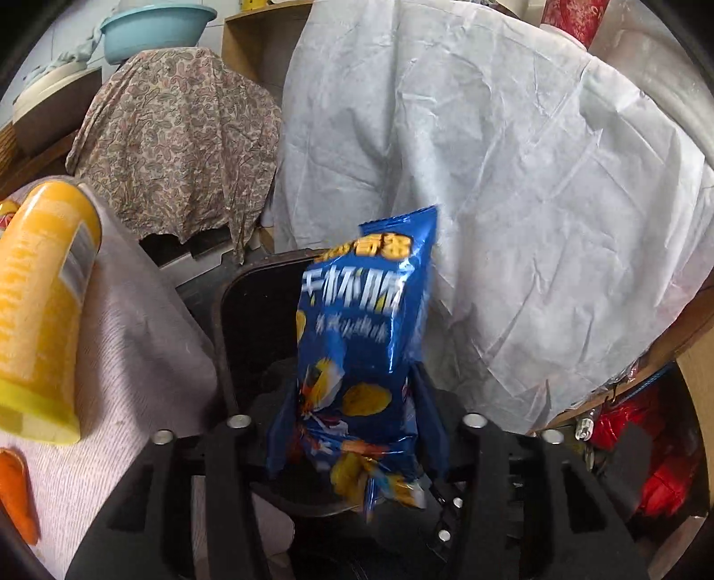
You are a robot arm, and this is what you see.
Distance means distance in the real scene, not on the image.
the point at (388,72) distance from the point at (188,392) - 0.428 meters
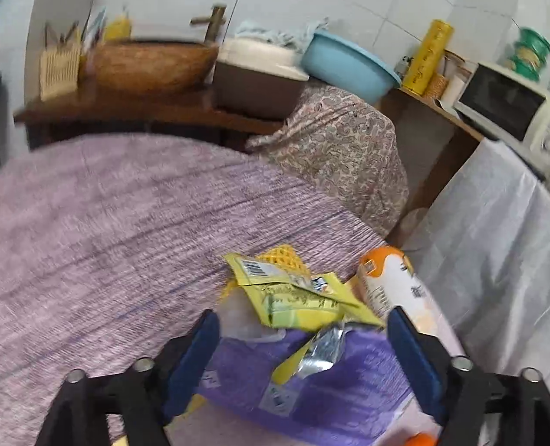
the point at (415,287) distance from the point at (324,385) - 0.133 meters
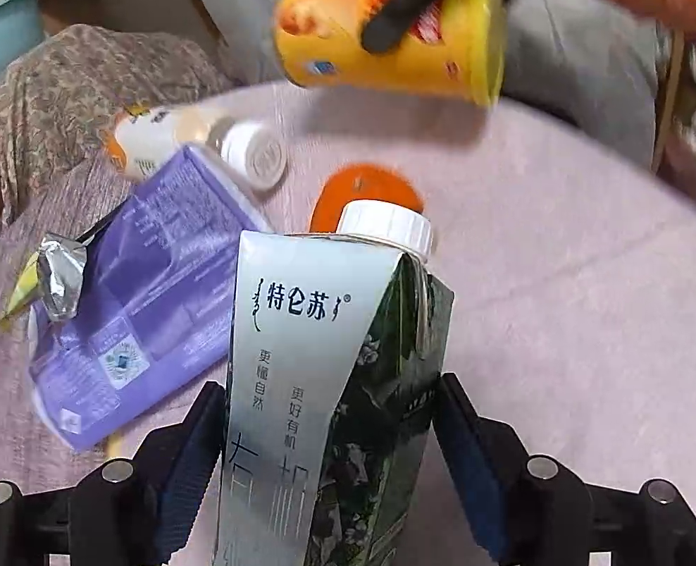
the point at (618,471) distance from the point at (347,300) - 0.130 meters
